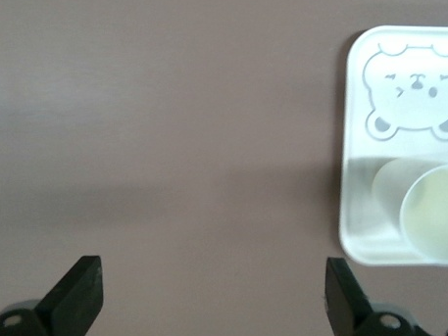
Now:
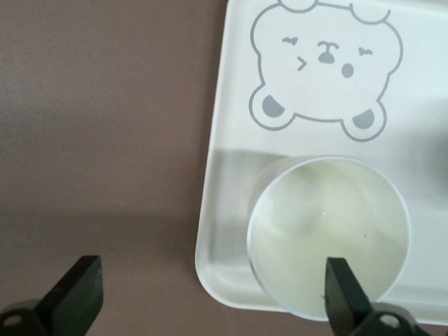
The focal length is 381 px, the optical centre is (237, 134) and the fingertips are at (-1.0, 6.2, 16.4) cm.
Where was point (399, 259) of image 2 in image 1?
out of view
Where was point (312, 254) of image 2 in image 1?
[425, 222]
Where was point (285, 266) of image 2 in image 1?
[415, 231]
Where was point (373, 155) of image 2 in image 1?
out of view
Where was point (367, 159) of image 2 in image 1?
out of view
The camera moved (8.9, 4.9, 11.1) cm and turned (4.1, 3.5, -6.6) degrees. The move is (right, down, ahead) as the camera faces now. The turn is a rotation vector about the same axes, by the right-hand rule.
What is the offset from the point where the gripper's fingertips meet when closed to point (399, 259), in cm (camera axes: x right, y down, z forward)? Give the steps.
In image 1: out of view, so can't triangulate
Depth by eye ≈ 18.0 cm
Right of the camera = (x − centre x) × depth ÷ focal length = (399 − 237) × 18.0 ÷ 381 = 7.7 cm
Down from the camera = (y − centre y) × depth ÷ focal length = (259 − 134) × 18.0 ÷ 381 = 5.9 cm
Offset = (right, down, depth) − fingertips = (7.7, 5.9, 18.0) − (-1.0, 6.2, 16.4) = (8.7, -0.3, 1.6) cm
Between the fingers? no
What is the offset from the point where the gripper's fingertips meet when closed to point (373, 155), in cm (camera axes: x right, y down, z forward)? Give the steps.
In image 1: out of view, so can't triangulate
Depth by eye ≈ 25.8 cm
Right of the camera = (x − centre x) × depth ÷ focal length = (373 − 237) × 25.8 ÷ 381 = 9.2 cm
Down from the camera = (y − centre y) × depth ÷ focal length = (155 − 134) × 25.8 ÷ 381 = 1.4 cm
Offset = (right, down, depth) − fingertips = (9.2, 1.4, 25.8) − (-1.0, 6.2, 16.4) = (10.2, -4.8, 9.4) cm
Between the fingers? no
